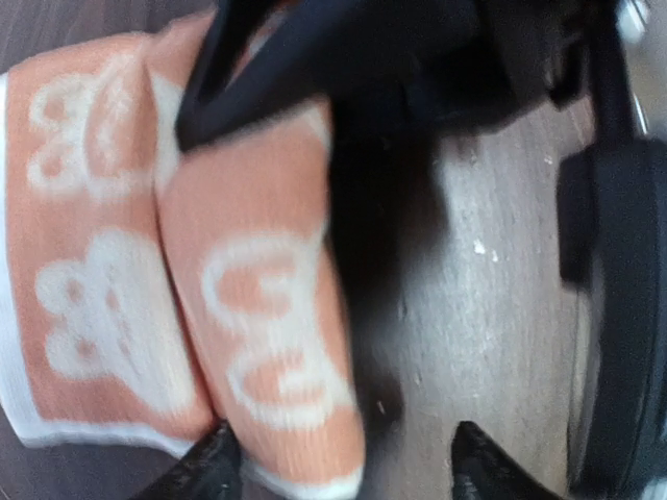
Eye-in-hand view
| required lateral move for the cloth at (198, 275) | left |
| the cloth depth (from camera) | 6.9 cm |
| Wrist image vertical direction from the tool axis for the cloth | up |
